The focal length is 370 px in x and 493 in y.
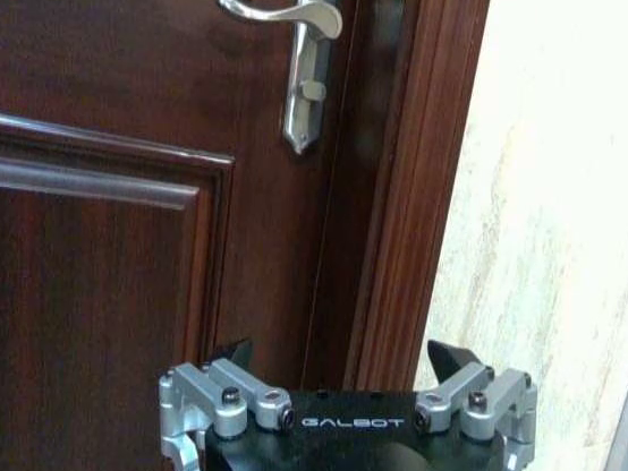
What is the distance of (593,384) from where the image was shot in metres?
0.564

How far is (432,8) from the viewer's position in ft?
1.064

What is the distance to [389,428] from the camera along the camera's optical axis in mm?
127

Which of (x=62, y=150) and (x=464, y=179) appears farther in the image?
(x=464, y=179)

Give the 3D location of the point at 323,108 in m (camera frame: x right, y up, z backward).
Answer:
(0.012, 0.108, -0.414)

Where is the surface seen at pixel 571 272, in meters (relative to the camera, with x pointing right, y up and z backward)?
(0.350, -0.037, -0.488)

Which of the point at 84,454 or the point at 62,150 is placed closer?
the point at 62,150

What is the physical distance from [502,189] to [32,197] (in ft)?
1.574

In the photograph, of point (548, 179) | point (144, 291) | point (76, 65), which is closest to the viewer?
point (76, 65)

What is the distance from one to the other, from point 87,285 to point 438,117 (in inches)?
14.52

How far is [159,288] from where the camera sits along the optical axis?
40.3 centimetres

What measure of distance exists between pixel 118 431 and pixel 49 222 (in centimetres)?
19.3

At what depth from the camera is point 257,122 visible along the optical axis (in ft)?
1.314

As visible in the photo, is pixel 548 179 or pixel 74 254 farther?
pixel 548 179

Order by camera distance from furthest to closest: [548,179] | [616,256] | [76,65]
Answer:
[616,256]
[548,179]
[76,65]

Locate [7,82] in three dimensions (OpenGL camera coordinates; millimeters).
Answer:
(-263, 99, -320)

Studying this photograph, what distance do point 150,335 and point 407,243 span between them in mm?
288

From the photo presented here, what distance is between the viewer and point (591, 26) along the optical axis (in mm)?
411

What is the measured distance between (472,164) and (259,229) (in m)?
0.241

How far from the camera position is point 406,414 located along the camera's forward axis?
131 millimetres

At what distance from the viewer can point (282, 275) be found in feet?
1.474

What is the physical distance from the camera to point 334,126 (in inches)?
16.75

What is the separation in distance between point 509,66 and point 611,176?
0.745ft
